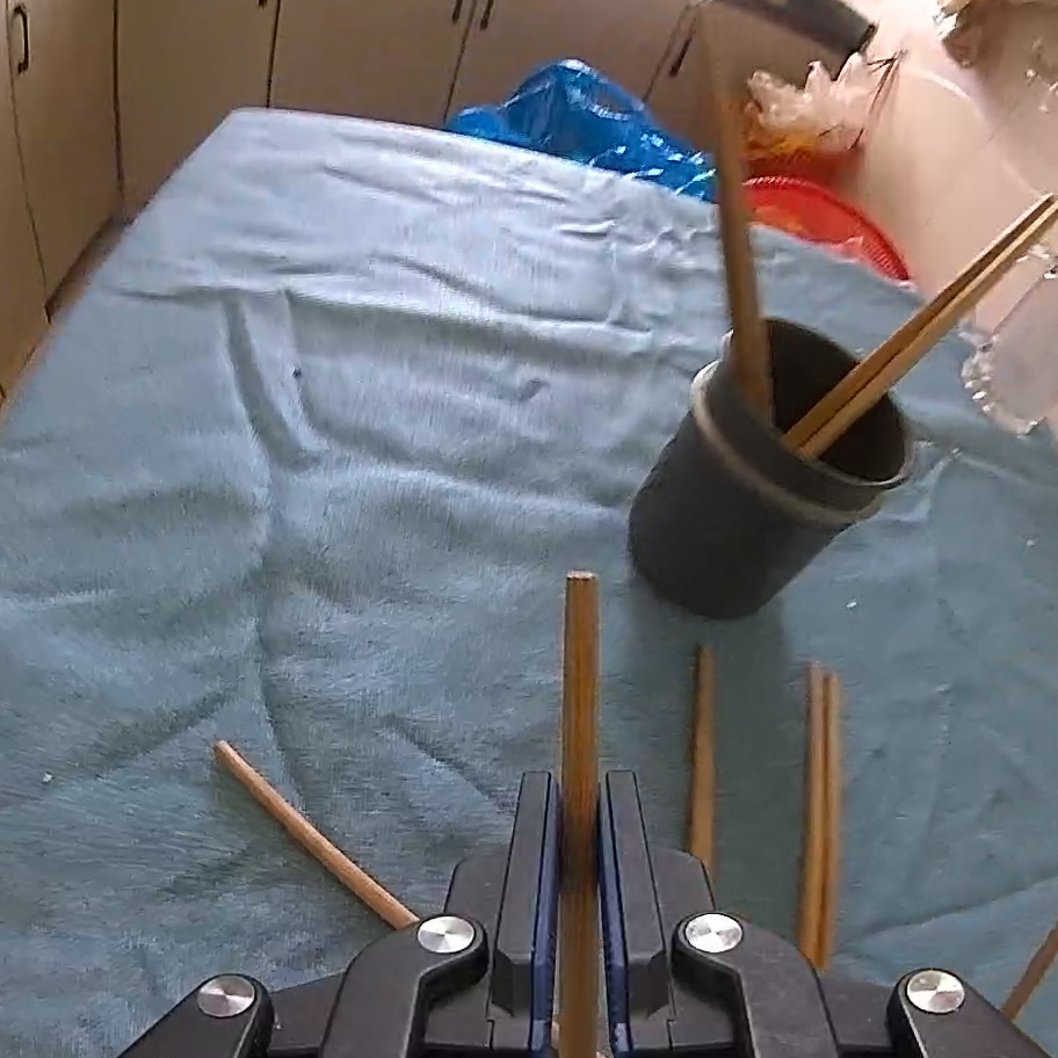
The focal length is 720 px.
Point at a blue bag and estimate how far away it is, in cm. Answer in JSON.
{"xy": [569, 109], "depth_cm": 70.6}
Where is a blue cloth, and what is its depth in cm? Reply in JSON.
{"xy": [291, 492], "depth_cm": 26.1}
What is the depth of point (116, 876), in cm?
17.8
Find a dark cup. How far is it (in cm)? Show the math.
Pixel: (730, 513)
Edges: (692, 398), (819, 549)
Size in pixels = √((819 − 692)² + (549 − 398)²) = 197 px
Physical size ≈ 7.1 cm
Distance from the camera = focal length × physical size ÷ size in pixels = 720 × 7.1 ÷ 197 = 25.9 cm
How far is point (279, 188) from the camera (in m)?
0.35
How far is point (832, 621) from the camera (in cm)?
32.2
